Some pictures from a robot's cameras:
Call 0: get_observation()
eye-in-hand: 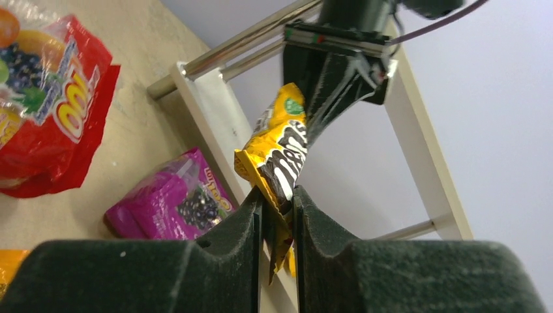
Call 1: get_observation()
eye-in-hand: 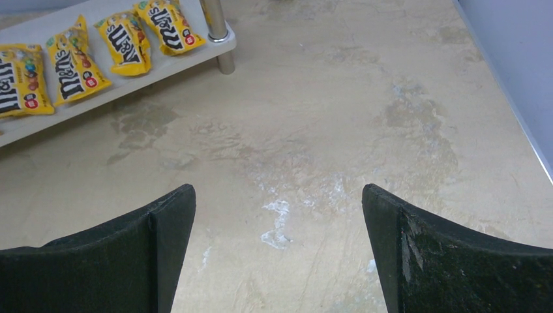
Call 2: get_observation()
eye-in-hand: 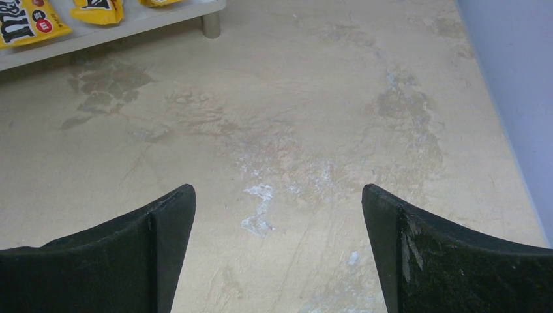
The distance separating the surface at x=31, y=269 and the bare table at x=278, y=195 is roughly 278 mm.
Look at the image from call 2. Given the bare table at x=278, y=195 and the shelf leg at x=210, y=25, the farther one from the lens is the shelf leg.
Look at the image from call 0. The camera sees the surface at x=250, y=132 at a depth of 585 mm.
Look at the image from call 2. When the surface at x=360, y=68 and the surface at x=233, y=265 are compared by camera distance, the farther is the surface at x=360, y=68.
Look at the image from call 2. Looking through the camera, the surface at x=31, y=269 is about 52 mm away.
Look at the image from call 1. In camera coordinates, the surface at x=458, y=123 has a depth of 396 mm.
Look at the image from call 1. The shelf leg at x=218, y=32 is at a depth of 377 mm.
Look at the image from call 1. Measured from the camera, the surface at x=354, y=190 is 356 mm away.
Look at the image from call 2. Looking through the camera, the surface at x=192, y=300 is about 278 mm away.
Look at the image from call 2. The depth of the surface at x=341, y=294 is 296 mm.
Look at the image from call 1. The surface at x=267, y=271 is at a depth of 317 mm.
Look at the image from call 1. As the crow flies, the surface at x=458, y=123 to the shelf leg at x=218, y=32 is 355 mm.
